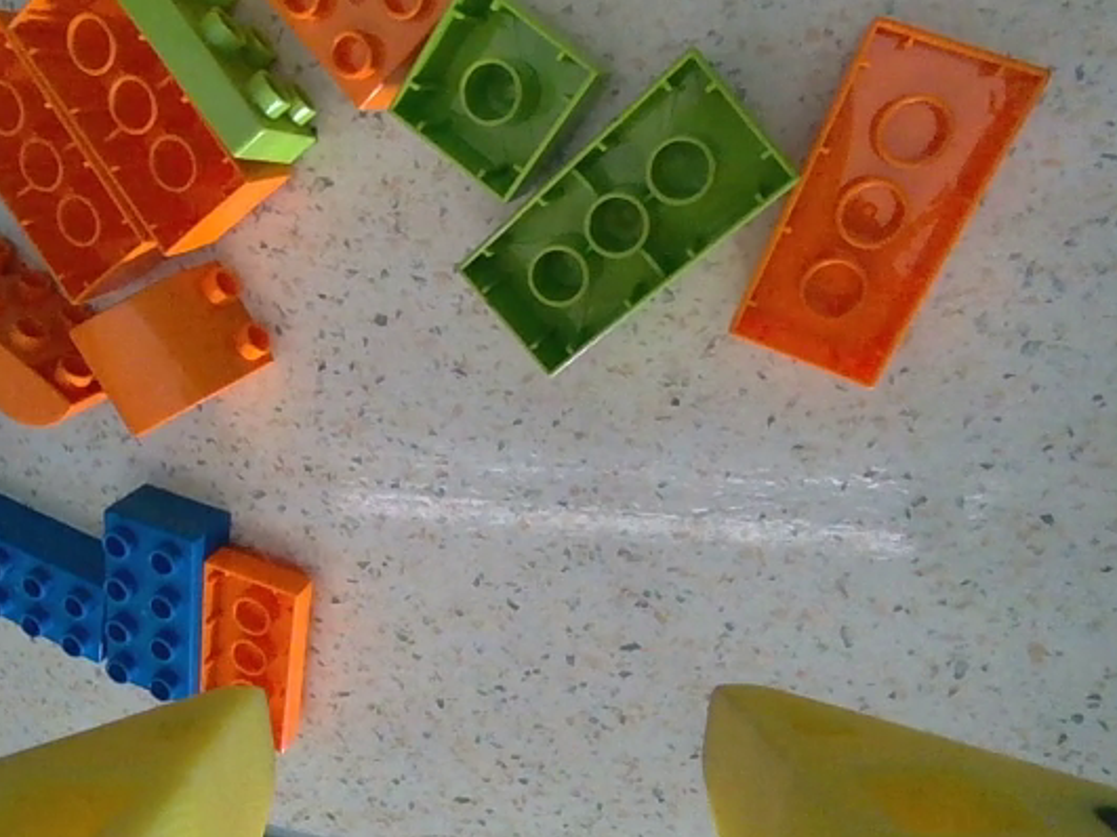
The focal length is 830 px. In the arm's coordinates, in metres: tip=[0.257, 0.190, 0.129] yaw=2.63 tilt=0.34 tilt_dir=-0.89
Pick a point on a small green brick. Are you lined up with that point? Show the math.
Small green brick: at (173, 1)
Going straight down, the gripper lands at: (634, 408)
Offset right in the image ≈ -0.093 m
Offset up in the image ≈ 0.091 m
Image right, in the arm's axes = (cos(yaw), sin(yaw)) = (cos(2.63), sin(2.63)) = (-0.872, 0.490)
Image up, in the arm's axes = (-sin(yaw), cos(yaw)) = (-0.490, -0.872)
Move = offset right × image right + offset up × image up = -0.093 × (-0.872, 0.490) + 0.091 × (-0.490, -0.872) = (0.037, -0.125) m
New position = tip + move = (0.257, 0.190) + (0.037, -0.125) = (0.294, 0.065) m
Distance to move = √(0.037² + (-0.125)²) = 0.130 m
Lined up (within 0.02 m)? 0.130 ≥ 0.02, so no
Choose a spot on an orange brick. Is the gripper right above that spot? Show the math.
Orange brick: at (930, 108)
Going straight down, the gripper lands at: (634, 408)
Offset right in the image ≈ 0.054 m
Offset up in the image ≈ 0.068 m
Image right, in the arm's axes = (cos(yaw), sin(yaw)) = (cos(2.63), sin(2.63)) = (-0.872, 0.490)
Image up, in the arm's axes = (-sin(yaw), cos(yaw)) = (-0.490, -0.872)
Move = offset right × image right + offset up × image up = 0.054 × (-0.872, 0.490) + 0.068 × (-0.490, -0.872) = (-0.080, -0.033) m
New position = tip + move = (0.257, 0.190) + (-0.080, -0.033) = (0.177, 0.157) m
Distance to move = √((-0.080)² + (-0.033)²) = 0.087 m
Lined up (within 0.02 m)? 0.087 ≥ 0.02, so no
